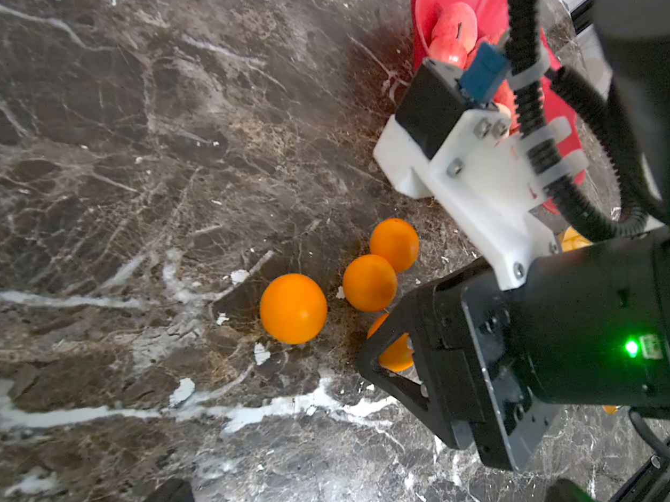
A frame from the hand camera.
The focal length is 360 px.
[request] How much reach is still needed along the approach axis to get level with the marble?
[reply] ~12.6 cm.
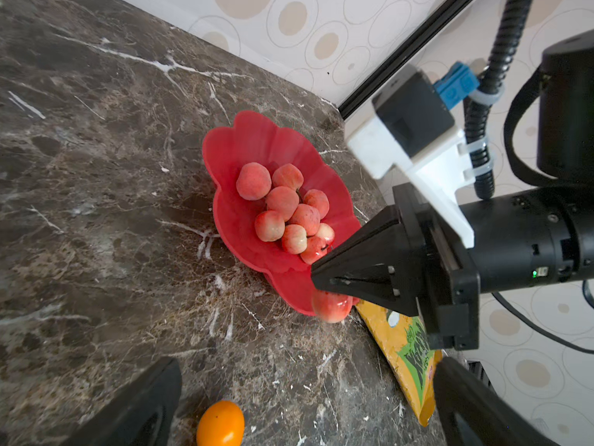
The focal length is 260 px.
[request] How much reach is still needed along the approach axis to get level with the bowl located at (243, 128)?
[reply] ~26.7 cm.
